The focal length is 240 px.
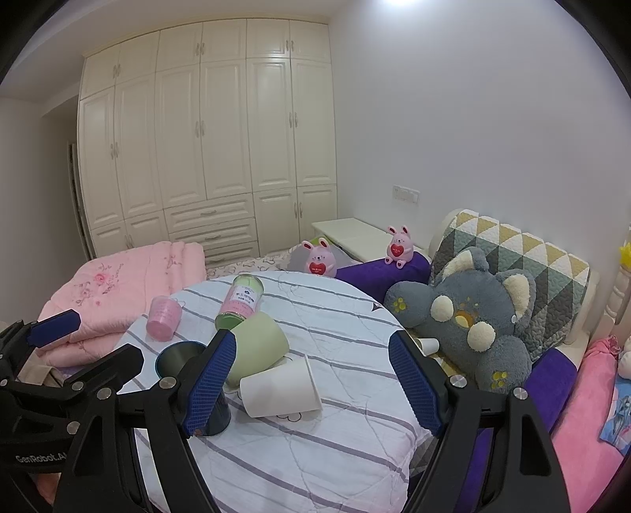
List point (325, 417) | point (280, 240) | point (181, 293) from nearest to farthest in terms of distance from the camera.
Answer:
point (325, 417) → point (181, 293) → point (280, 240)

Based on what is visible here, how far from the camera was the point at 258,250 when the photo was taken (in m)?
2.150

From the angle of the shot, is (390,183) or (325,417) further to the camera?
(390,183)

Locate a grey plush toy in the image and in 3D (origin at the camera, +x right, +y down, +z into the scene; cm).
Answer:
(469,328), at (48.6, 17.5, 62.0)

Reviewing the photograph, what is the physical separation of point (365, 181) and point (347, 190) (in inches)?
11.41

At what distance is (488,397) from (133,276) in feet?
4.388

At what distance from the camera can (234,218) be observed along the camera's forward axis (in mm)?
1962

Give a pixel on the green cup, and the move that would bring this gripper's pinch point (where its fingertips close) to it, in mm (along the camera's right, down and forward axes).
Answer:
(258, 349), offset (-70, 67, 175)

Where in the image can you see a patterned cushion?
(525, 261)

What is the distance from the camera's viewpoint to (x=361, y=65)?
51.98 inches

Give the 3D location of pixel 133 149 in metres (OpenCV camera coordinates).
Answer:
(-1.434, -0.978, 1.397)

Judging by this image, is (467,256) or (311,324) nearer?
(311,324)

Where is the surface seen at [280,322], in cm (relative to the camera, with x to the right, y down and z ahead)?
(-5.7, 9.3, 43.5)

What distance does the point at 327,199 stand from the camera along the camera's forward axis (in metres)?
2.198

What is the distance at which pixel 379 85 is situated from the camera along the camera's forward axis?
1244mm

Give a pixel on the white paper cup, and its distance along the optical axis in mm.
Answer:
(280, 391), 241 mm

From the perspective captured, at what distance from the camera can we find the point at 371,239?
151.7cm

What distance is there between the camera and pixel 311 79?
5.514ft

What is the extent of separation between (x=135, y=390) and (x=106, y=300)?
31.36 inches

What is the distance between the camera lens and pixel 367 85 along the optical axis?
135.5 cm

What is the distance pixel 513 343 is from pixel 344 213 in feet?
5.998
